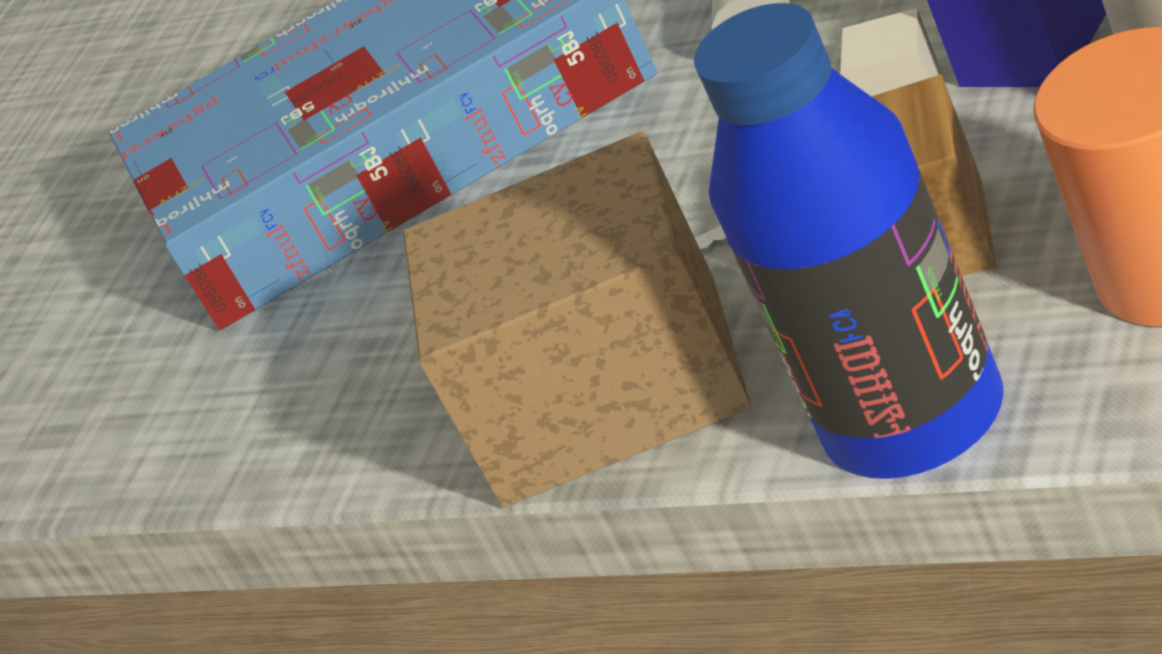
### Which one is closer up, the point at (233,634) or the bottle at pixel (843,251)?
The bottle at pixel (843,251)

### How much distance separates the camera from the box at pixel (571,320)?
68.4 cm

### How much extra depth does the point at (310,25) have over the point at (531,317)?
21.1 cm

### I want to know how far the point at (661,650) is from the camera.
176.9 cm

